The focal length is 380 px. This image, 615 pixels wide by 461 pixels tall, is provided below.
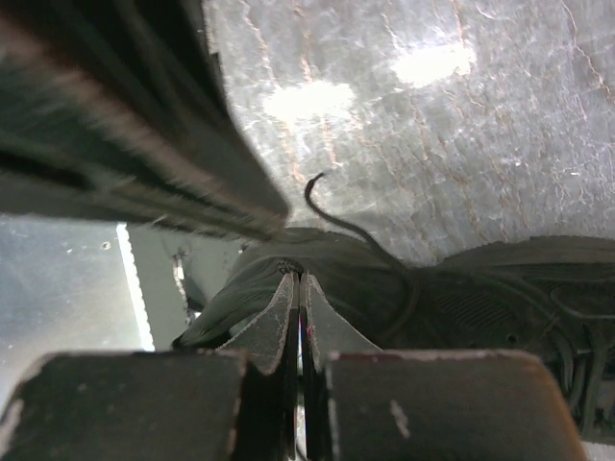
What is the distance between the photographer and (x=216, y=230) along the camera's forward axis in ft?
0.307

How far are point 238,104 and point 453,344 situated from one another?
0.212 metres

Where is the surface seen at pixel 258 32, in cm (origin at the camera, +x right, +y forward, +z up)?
(-3.3, 25.5, 13.6)

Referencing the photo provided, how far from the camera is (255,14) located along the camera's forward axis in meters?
0.253

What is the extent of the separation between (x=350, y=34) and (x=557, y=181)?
148 millimetres

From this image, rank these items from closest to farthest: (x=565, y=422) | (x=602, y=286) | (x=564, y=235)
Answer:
1. (x=565, y=422)
2. (x=602, y=286)
3. (x=564, y=235)

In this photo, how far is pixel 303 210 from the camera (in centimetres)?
26.6

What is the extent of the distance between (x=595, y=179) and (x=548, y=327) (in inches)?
3.97

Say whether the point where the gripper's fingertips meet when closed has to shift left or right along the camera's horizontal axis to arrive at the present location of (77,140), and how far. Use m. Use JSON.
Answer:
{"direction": "left", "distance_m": 0.033}

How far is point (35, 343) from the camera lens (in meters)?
0.414

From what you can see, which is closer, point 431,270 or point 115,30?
point 115,30

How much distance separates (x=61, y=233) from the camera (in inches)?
14.33

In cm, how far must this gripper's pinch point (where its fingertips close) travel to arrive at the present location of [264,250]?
8.8

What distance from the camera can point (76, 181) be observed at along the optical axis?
6.5 centimetres

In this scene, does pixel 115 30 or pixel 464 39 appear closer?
pixel 115 30

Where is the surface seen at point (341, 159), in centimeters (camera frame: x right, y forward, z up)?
(2.4, 24.8, 4.7)

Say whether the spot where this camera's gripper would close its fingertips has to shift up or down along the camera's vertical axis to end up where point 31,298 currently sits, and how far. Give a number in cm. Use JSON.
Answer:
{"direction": "down", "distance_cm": 5.1}

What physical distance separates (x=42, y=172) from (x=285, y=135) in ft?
0.687

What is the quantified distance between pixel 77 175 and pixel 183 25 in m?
0.046

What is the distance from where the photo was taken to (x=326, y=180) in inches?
10.03

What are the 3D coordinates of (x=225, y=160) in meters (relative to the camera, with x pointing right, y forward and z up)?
(-0.019, 0.087, 0.016)

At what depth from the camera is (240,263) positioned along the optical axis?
0.233m

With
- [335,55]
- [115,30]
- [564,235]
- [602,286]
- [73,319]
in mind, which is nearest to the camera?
[115,30]

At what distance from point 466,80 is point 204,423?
0.230 meters

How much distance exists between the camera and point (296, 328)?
3.74 inches

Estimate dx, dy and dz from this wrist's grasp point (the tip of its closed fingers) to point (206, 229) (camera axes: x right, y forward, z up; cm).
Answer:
(-2.2, -5.8, 2.1)
